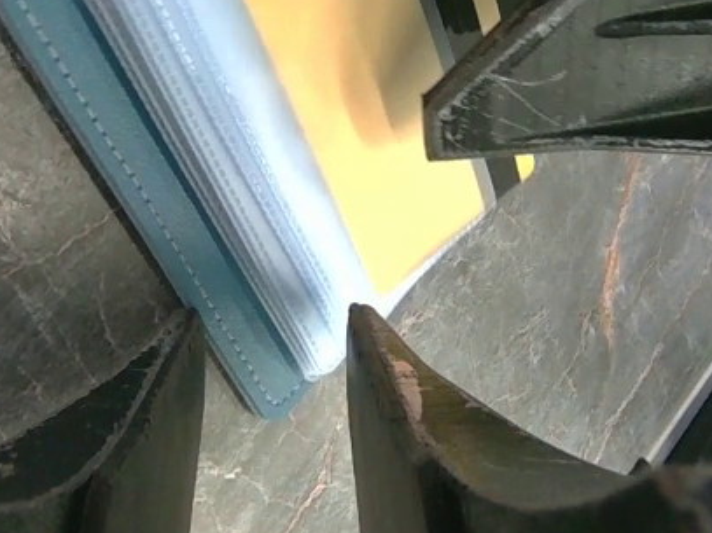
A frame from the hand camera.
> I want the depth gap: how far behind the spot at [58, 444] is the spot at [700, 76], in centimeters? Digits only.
5.8
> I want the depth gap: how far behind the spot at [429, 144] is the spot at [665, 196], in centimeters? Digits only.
13.5
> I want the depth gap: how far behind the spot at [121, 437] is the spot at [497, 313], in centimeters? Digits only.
13.9
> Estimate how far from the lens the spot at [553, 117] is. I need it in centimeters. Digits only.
14.1
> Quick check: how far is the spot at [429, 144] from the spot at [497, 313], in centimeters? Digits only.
8.9
